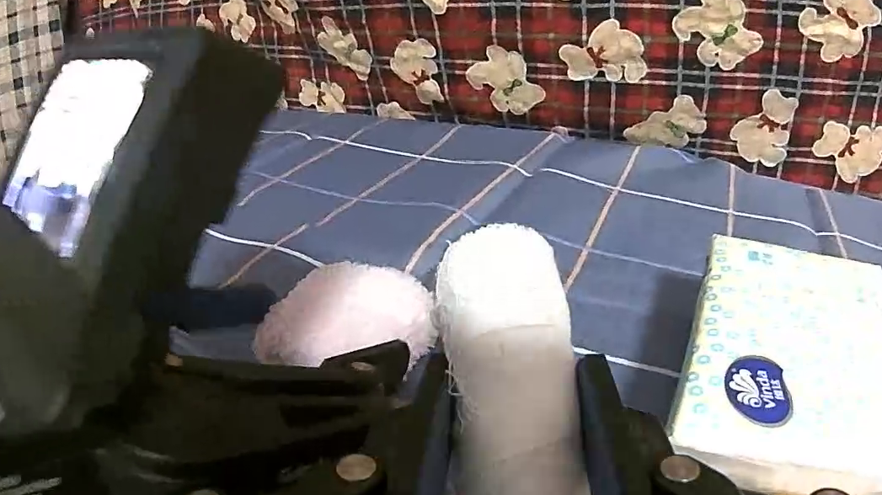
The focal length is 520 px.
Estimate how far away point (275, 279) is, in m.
0.277
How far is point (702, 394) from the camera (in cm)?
14.7
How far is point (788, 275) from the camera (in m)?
0.196
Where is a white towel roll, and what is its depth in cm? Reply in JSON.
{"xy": [504, 318], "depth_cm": 11.3}
